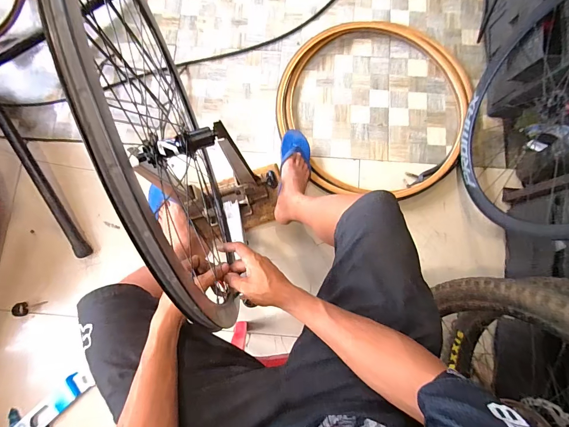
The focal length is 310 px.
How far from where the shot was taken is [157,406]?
402 mm

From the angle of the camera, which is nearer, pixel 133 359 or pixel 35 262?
pixel 133 359

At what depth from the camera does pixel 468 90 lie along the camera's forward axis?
43.73 inches

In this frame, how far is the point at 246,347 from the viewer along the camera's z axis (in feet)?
3.240

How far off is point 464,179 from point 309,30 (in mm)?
768

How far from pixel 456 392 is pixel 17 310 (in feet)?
3.985

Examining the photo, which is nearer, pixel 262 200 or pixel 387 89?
pixel 262 200

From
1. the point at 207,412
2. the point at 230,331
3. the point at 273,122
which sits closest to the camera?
the point at 207,412

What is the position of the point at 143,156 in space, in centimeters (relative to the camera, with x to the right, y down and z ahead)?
(-24.2, -9.7, 52.8)

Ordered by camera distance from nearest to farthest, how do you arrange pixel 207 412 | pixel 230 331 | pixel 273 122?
pixel 207 412 < pixel 230 331 < pixel 273 122

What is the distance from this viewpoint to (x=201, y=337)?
53.9cm

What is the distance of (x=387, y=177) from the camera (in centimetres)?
106.6

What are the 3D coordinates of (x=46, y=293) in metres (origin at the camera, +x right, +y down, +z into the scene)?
(-0.800, 0.270, 1.037)

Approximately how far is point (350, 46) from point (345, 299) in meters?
0.999

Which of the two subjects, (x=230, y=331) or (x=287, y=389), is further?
(x=230, y=331)

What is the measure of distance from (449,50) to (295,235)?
2.957ft

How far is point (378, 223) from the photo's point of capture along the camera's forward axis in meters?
0.534

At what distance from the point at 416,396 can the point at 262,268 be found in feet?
0.870

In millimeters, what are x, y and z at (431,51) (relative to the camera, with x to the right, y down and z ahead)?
(547, -601, 1158)

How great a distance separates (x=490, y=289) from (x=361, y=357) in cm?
41.7

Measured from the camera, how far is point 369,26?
1.163 m

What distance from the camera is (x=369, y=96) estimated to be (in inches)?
44.64

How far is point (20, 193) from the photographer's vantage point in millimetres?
1068
